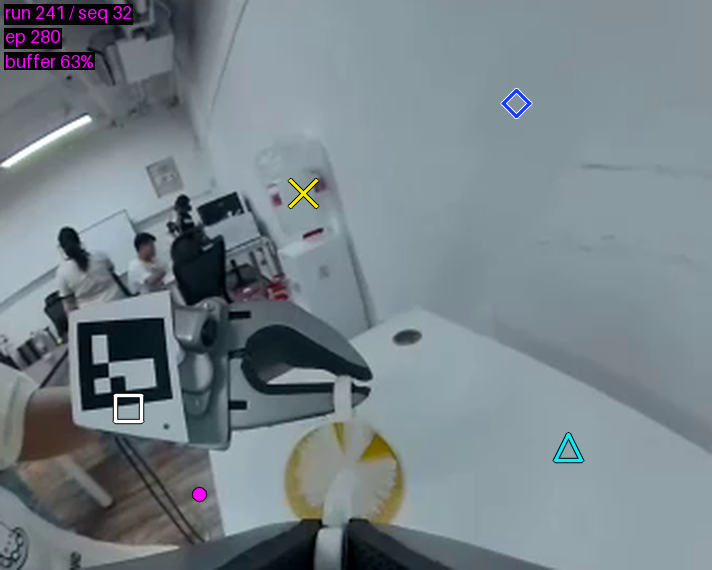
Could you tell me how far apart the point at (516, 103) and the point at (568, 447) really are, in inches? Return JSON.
{"answer_in": 26}
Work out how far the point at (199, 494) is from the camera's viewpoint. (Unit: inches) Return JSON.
{"answer_in": 52}
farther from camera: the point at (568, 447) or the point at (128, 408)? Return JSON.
{"answer": "point at (568, 447)"}
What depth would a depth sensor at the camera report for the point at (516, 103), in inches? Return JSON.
{"answer_in": 25}
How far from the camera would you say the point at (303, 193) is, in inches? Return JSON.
{"answer_in": 59}
